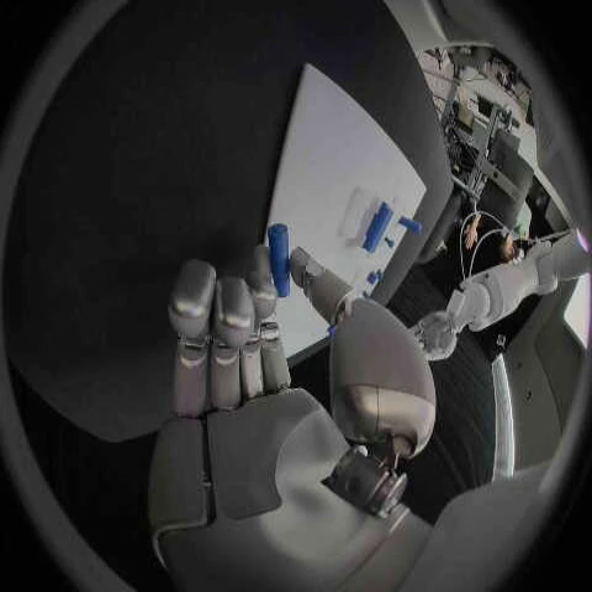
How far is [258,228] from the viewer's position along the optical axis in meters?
0.149

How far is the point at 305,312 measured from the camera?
0.283 m

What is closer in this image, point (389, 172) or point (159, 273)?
point (159, 273)

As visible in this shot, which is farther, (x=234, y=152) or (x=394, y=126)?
(x=394, y=126)

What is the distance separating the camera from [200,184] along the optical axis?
0.099 m

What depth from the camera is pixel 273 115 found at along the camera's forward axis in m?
0.095

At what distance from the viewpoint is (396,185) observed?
21.5cm

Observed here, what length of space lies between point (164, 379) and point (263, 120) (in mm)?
274

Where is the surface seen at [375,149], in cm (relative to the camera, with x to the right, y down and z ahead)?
(10.0, -13.8, 15.3)

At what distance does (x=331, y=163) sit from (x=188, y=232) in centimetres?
13.8

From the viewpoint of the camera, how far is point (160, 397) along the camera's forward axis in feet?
0.666

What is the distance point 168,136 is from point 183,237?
63mm

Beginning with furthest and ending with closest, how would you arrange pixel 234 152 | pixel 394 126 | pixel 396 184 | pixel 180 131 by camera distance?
1. pixel 396 184
2. pixel 394 126
3. pixel 234 152
4. pixel 180 131

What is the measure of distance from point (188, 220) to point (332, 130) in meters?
0.137

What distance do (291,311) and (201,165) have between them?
19.7cm

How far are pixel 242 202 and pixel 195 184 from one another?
0.132 ft

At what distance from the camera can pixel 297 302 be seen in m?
0.250

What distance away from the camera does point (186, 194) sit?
97 mm

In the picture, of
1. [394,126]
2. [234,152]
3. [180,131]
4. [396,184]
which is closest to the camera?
[180,131]

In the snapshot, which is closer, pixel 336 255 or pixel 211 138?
pixel 211 138

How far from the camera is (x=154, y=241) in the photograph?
0.328 feet

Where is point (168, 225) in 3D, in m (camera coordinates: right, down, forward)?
(-0.093, -0.042, 0.101)

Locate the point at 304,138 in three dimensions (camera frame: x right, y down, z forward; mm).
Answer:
(10, -102, 112)
